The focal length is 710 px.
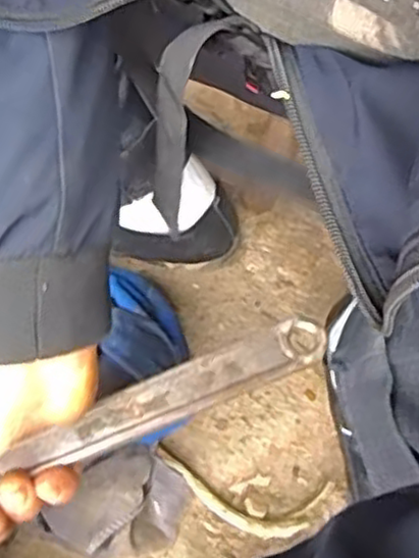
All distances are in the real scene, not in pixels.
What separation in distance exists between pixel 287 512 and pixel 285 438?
2.14 inches

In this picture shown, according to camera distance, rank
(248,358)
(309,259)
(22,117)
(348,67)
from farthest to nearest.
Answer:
(309,259)
(248,358)
(22,117)
(348,67)

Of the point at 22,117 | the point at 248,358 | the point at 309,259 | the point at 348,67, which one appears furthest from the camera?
the point at 309,259

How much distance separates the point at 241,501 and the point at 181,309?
164mm

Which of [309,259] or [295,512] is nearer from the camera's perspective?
[295,512]

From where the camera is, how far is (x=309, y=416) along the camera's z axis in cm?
58.3

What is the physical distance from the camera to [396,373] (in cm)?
43.4

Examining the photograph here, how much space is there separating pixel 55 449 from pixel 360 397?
0.187m

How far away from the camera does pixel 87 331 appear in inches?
12.78

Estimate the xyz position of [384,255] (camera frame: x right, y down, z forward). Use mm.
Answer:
(58, -9, 240)

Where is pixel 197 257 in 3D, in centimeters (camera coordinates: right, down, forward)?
(-1.1, -2.0, 61.5)

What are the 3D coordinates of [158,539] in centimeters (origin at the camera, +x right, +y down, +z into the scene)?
(-3.7, 17.8, 51.8)

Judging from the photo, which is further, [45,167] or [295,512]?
[295,512]

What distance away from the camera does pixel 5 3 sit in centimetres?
26.5

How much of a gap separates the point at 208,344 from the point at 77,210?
32.3cm

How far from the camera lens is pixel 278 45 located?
0.271m

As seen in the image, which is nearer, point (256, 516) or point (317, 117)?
point (317, 117)

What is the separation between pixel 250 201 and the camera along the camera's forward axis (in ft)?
2.206

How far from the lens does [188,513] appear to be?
543mm

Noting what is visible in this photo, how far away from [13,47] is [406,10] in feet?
0.553

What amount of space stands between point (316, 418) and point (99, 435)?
243mm

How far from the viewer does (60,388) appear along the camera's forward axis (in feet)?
1.091

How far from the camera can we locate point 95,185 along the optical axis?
307 millimetres
